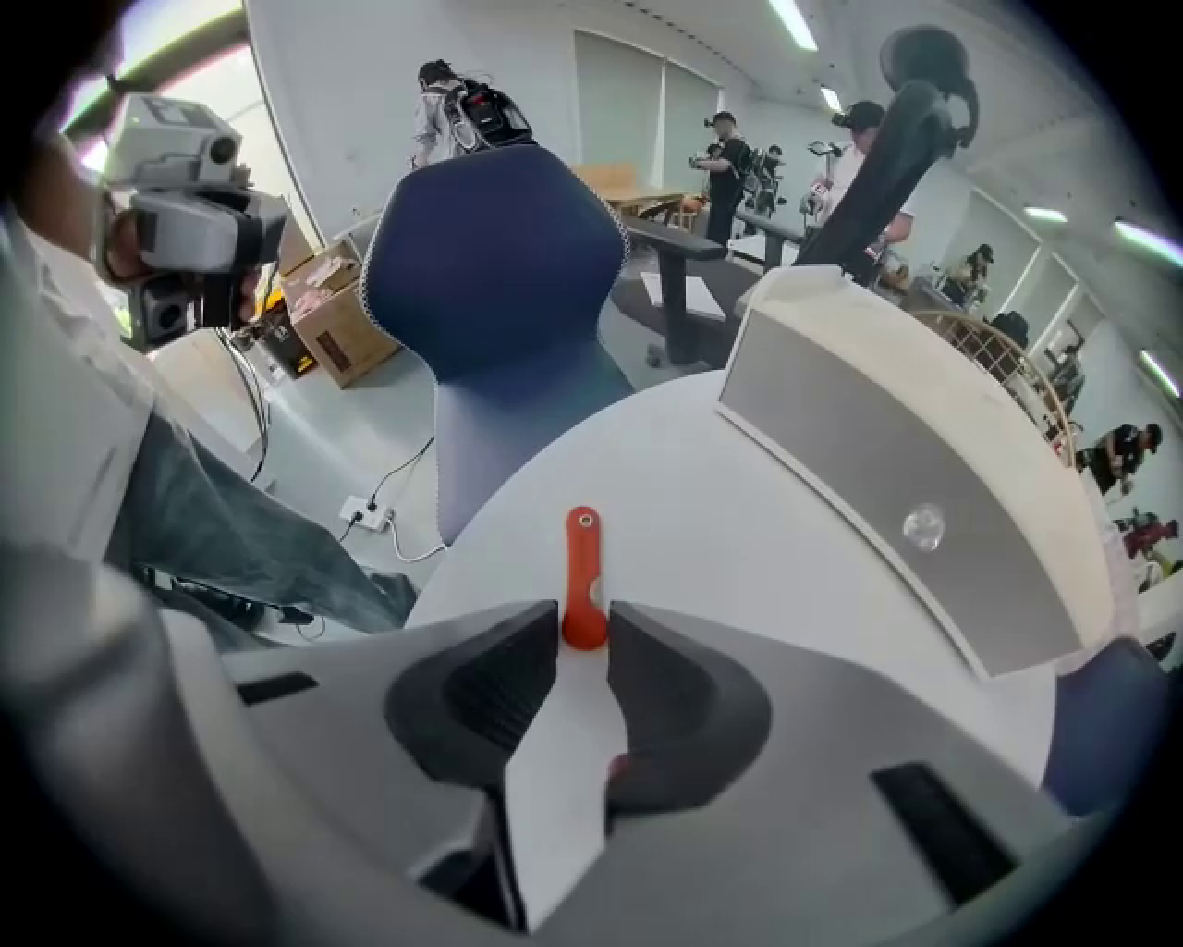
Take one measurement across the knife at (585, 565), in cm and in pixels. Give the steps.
Real size ≈ 6.5 cm
Endpoints: (585, 507), (585, 650)
Size in pixels = 650 - 507 = 143 px
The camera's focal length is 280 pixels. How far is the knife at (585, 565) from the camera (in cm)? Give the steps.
Distance = focal length * real size / size in pixels = 280 * 6.5 / 143 = 12.7 cm
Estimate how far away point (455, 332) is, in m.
0.454
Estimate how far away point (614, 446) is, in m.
0.156
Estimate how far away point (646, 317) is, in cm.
62.8
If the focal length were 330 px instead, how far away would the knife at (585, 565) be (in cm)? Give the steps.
Distance = focal length * real size / size in pixels = 330 * 6.5 / 143 = 15.0 cm
